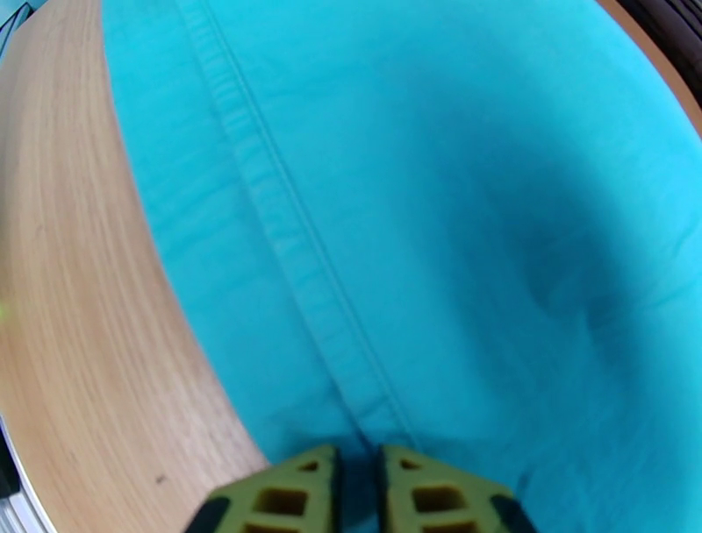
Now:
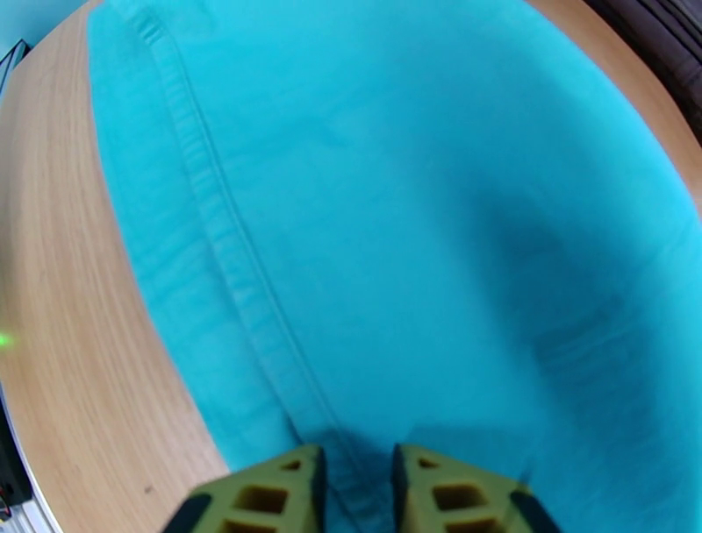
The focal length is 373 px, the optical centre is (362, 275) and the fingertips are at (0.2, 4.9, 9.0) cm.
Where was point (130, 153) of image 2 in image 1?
[149, 96]
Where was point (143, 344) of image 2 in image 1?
[157, 304]
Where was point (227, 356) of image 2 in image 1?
[263, 315]
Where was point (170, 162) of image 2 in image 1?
[196, 103]
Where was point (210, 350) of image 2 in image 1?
[241, 308]
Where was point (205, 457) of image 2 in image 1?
[234, 436]
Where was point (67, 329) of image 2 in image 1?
[65, 290]
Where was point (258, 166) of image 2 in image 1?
[301, 107]
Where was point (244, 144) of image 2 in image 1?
[284, 85]
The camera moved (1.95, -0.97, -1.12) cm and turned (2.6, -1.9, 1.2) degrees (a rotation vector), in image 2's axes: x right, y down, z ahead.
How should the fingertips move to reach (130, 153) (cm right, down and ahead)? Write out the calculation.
Same point in image 1: (149, 96)
Lens distortion: too large to triangulate
Depth by eye ≈ 12.5 cm
Right of the camera ≈ -9.7 cm
Down from the camera ≈ -5.1 cm
Offset = (right, down, depth) - fingertips = (-9.7, -5.1, 12.5) - (0.2, 4.9, 9.0) = (-9.9, -10.0, 3.5) cm
Between the fingers? no
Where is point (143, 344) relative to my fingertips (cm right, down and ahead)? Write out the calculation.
Same point in image 1: (157, 304)
Lens distortion: too large to triangulate
Depth by eye ≈ 11.3 cm
Right of the camera ≈ -7.8 cm
Down from the camera ≈ 2.5 cm
Offset = (right, down, depth) - fingertips = (-7.8, 2.5, 11.3) - (0.2, 4.9, 9.0) = (-8.0, -2.4, 2.3) cm
Between the fingers? no
